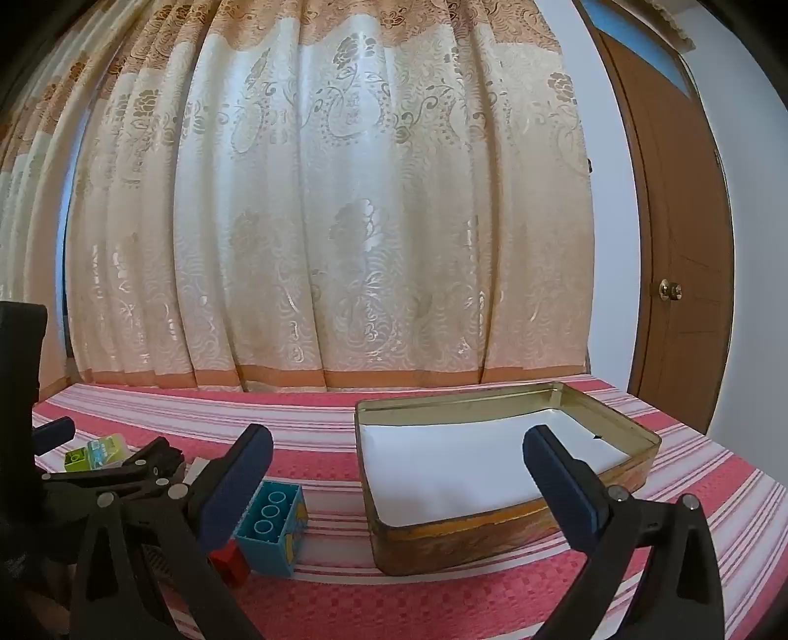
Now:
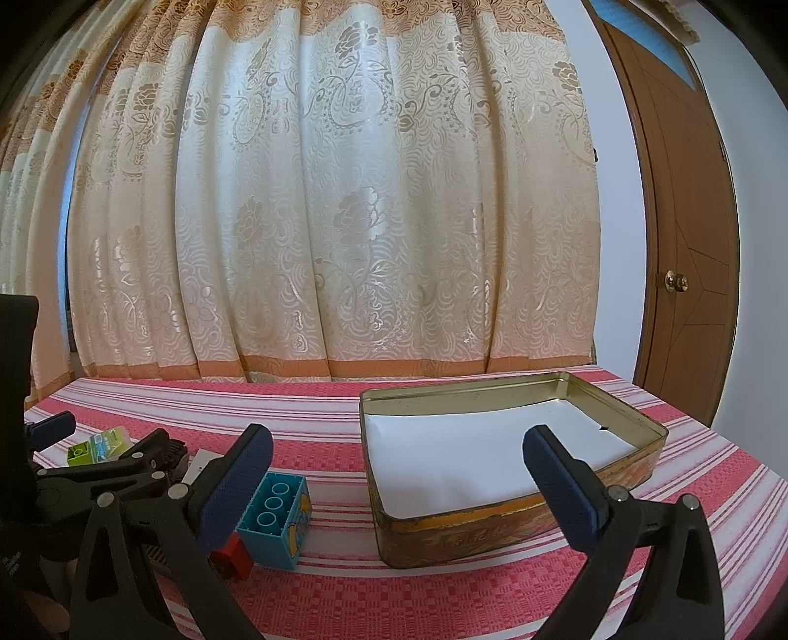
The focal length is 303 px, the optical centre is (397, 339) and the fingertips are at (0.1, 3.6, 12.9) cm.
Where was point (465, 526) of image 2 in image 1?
[459, 534]
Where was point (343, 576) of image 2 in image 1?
[339, 584]
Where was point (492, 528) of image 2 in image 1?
[485, 536]
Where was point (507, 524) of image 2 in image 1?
[499, 533]
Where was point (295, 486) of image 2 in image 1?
[291, 495]
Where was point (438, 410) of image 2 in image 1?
[432, 420]
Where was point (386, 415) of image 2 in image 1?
[381, 425]
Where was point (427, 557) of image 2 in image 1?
[421, 565]
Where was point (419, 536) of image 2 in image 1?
[414, 545]
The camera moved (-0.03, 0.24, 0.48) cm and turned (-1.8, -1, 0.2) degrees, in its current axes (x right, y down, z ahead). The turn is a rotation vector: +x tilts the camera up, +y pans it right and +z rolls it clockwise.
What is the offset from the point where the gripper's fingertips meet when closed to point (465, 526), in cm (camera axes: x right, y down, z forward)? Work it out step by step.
Same point in image 1: (459, 534)
Lens distortion: too large to triangulate
Depth ~ 15.5 cm
Right of the camera ~ 4.2 cm
Down from the camera ~ 11.3 cm
From the fingertips = (right, down, depth) - fingertips = (4.2, 11.3, 15.5) - (0.1, 3.6, 12.9) = (4.1, 7.7, 2.6) cm
If I closed now, would that point be between the fingertips? no
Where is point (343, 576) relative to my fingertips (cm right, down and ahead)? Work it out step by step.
Same point in image 1: (339, 584)
Lens distortion: too large to triangulate
Depth ~ 15.2 cm
Right of the camera ~ -3.5 cm
Down from the camera ~ 15.7 cm
From the fingertips = (right, down, depth) - fingertips = (-3.5, 15.7, 15.2) - (0.1, 3.6, 12.9) = (-3.6, 12.1, 2.3) cm
If I closed now, would that point be between the fingertips? no
